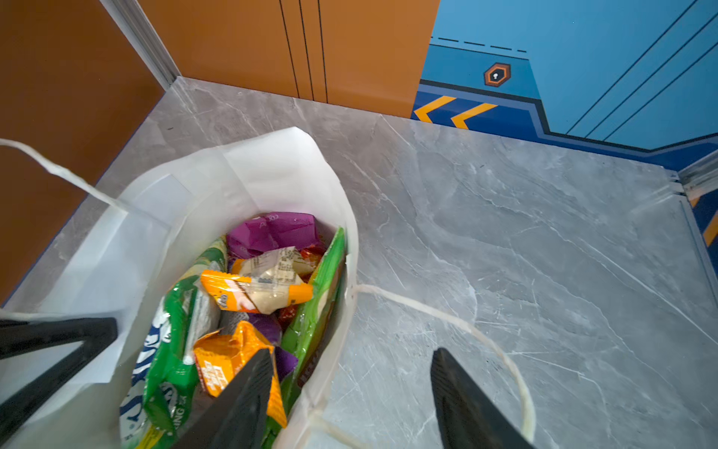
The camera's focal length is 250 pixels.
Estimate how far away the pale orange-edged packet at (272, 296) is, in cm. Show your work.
True span ≈ 7.2 cm
Edges: (205, 289), (309, 300)
Span in the image = sqrt((309 - 205)^2 + (300 - 289)^2) = 105 px
Distance = focal length * true span / span in the image = 250 * 7.2 / 105 = 17.1 cm
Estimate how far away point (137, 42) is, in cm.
55.9
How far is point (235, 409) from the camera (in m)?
0.067
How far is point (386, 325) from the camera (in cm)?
38.6
